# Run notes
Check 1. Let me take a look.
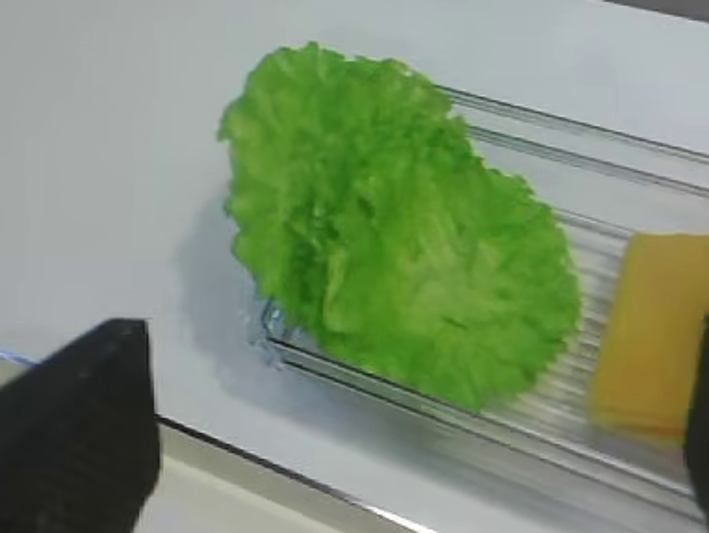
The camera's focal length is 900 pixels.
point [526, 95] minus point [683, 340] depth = 5.0 inches
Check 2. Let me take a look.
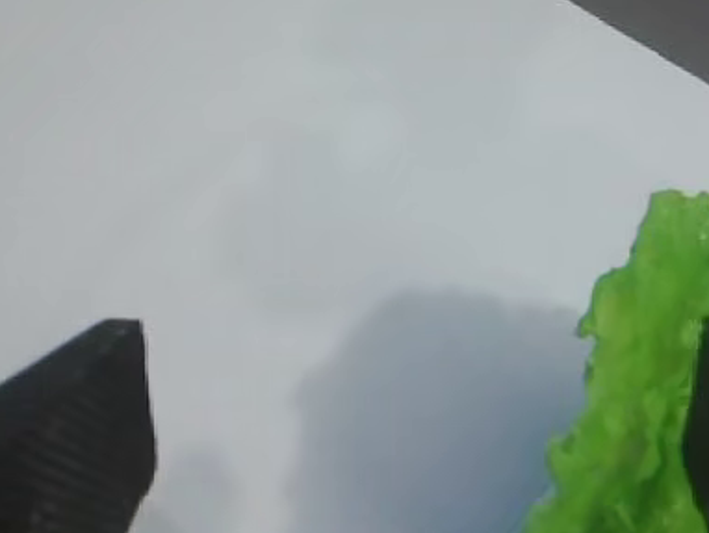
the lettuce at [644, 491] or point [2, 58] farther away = point [2, 58]
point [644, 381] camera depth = 7.5 inches
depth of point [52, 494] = 3.8 inches
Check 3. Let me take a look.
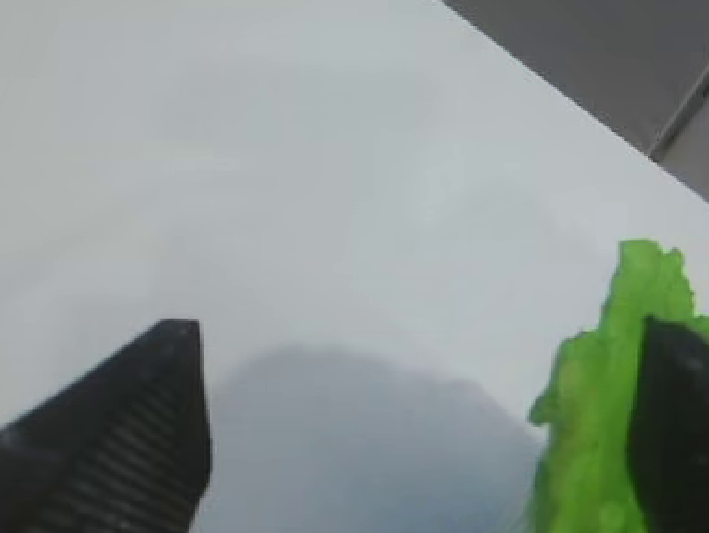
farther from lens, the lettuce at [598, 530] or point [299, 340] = point [299, 340]
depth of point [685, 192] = 13.6 inches
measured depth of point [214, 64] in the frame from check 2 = 14.7 inches
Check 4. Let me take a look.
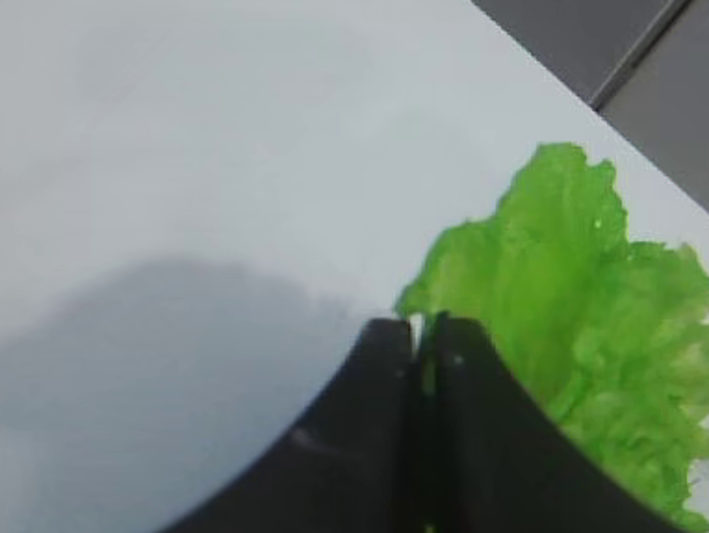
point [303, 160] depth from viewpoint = 10.9 inches
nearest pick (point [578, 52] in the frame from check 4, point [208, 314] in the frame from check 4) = point [208, 314] in the frame from check 4
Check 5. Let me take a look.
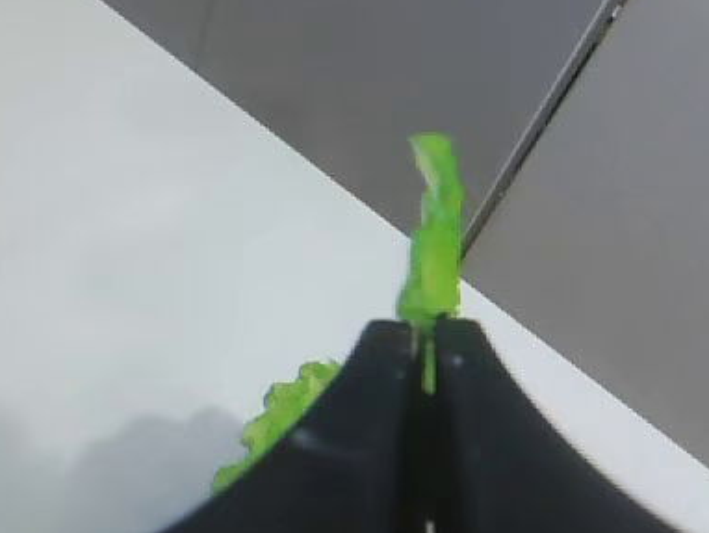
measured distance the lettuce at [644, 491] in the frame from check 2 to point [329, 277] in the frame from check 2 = 6.1 inches
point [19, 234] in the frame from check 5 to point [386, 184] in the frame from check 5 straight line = 20.9 inches
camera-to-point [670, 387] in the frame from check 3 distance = 4.1 inches
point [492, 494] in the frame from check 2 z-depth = 11.2 inches
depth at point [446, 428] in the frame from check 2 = 11.7 inches
